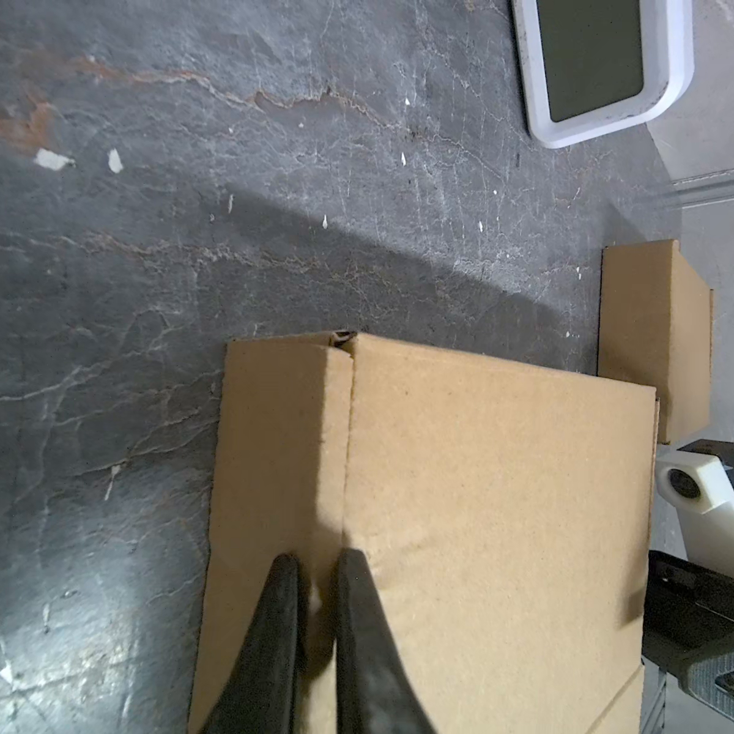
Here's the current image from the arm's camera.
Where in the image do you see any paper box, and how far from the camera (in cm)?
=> x=493, y=508, 13.4 cm
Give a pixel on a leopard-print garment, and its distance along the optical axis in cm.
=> leopard-print garment not visible
